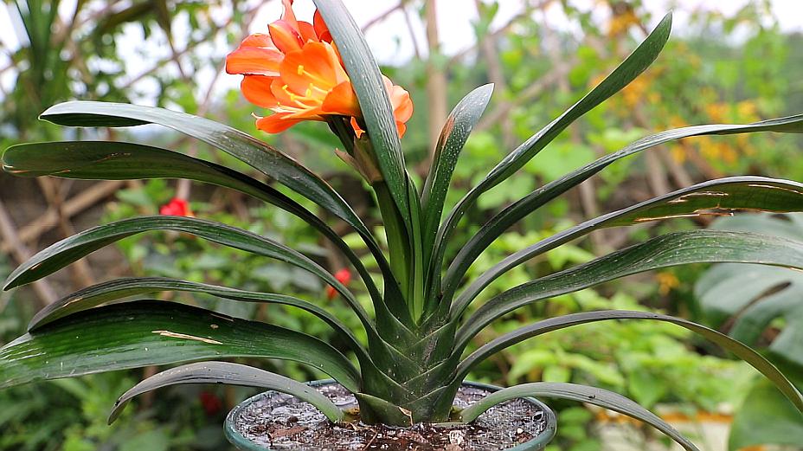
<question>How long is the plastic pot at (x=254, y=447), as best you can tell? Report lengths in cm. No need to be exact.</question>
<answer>21</answer>
